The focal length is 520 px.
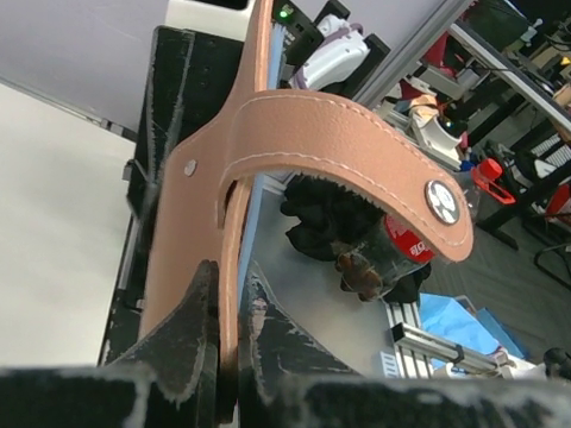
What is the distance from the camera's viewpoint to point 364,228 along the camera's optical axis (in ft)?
3.179

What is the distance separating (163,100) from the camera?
26.4 cm

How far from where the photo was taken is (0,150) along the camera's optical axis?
27.11 inches

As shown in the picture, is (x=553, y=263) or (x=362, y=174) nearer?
(x=362, y=174)

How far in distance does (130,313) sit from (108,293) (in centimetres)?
3.9

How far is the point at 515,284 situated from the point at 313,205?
9.146 ft

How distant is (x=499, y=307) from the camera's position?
3.013 meters

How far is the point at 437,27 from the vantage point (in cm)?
82.1

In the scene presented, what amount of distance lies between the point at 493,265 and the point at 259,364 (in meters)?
3.510

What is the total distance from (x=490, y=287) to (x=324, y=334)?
256.3 cm

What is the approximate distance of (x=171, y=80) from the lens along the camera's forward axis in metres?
0.267

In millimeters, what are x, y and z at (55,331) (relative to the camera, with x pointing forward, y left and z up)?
(583, 271, -138)

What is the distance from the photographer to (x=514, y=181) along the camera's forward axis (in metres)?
3.992

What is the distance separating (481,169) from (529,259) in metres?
3.278

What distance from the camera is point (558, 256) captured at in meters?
4.099

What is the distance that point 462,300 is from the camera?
2575 millimetres

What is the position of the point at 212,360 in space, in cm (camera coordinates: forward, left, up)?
(8.0, 1.2, -2.3)

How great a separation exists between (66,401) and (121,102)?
3.068 feet

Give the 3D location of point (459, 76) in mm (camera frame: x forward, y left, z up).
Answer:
(1065, -348, 278)

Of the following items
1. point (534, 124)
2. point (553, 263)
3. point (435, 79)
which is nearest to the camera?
point (435, 79)

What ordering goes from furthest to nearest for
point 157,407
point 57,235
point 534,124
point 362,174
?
point 534,124 > point 57,235 > point 362,174 > point 157,407

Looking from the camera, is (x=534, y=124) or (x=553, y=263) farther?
(x=534, y=124)

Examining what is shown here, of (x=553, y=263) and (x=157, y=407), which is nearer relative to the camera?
(x=157, y=407)
